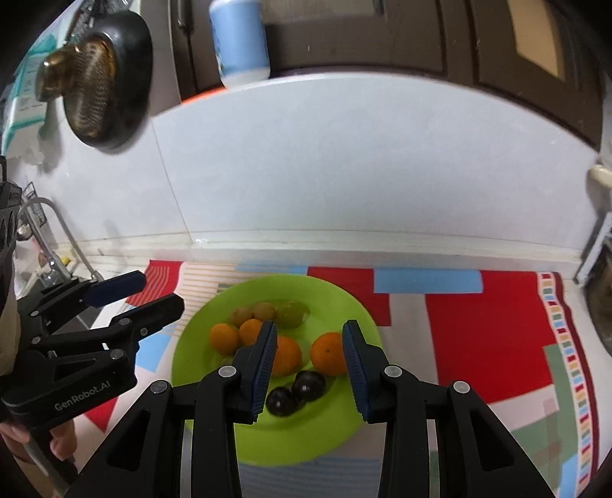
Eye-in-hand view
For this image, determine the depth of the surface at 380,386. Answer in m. approx. 0.069 meters
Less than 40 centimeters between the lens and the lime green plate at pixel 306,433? yes
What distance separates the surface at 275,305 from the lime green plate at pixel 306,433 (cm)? approx. 15.2 centimeters
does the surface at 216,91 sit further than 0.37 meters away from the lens no
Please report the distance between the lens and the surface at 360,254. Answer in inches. approx. 11.5 inches
